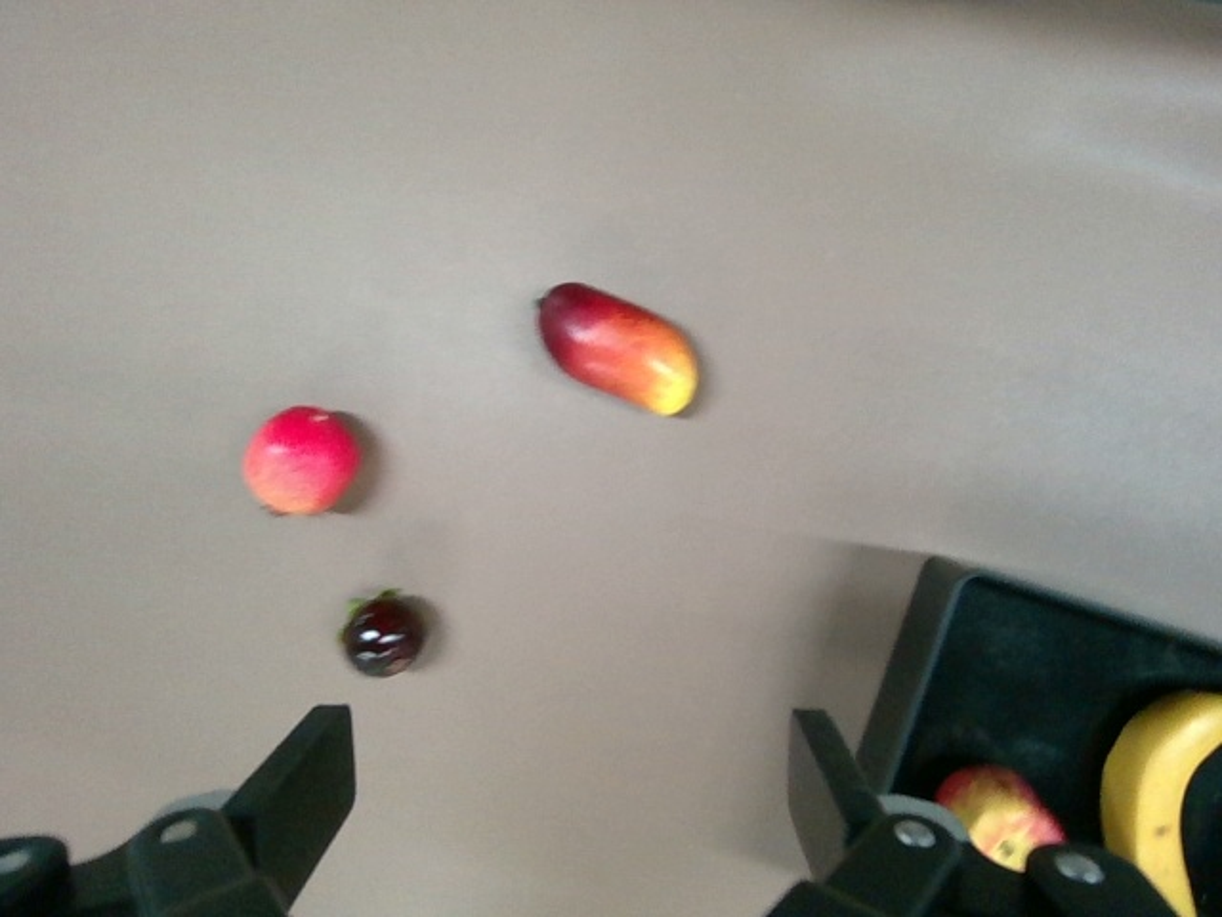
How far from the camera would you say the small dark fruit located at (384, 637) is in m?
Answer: About 0.540 metres.
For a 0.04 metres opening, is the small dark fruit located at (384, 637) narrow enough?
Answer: No.
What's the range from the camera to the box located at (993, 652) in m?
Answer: About 0.516 metres.
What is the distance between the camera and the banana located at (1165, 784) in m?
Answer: About 0.466 metres.
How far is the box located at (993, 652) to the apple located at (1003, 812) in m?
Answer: About 0.105 metres.
